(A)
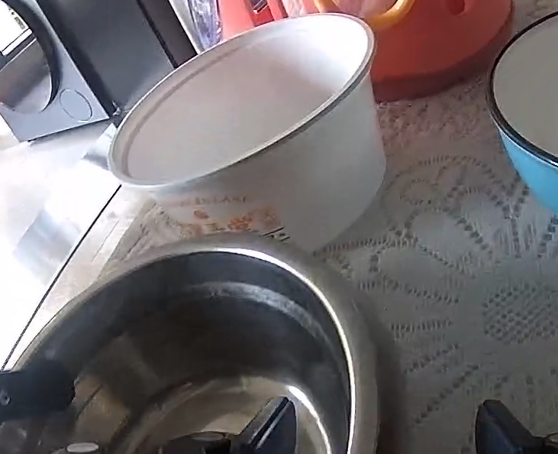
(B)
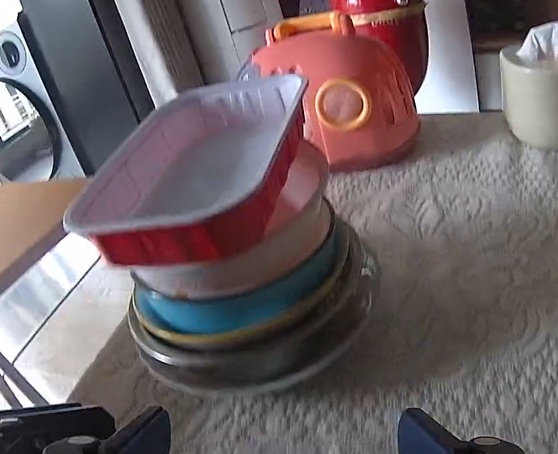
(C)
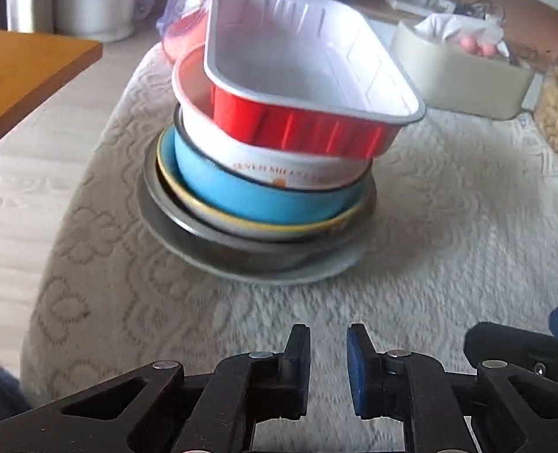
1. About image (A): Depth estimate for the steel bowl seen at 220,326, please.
Approximately 19.6 cm.
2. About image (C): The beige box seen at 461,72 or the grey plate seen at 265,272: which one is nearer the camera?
The grey plate.
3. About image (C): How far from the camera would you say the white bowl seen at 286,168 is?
Approximately 23.9 cm.
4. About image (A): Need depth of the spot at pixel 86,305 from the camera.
Approximately 19.6 cm.
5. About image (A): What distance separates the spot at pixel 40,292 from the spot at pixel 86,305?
Approximately 120.1 cm.
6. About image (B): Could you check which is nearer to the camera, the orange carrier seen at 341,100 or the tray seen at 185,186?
The tray.
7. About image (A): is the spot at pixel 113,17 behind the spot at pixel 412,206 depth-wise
Yes.
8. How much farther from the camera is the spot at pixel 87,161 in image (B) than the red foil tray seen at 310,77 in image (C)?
153.3 cm.
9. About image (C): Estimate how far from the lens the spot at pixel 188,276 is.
Approximately 31.4 cm.
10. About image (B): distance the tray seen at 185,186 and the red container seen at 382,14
Approximately 109.3 cm.
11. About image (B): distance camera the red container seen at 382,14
Approximately 120.7 cm.
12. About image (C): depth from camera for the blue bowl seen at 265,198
Approximately 25.3 cm.
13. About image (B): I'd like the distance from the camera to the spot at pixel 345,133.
Approximately 52.8 cm.
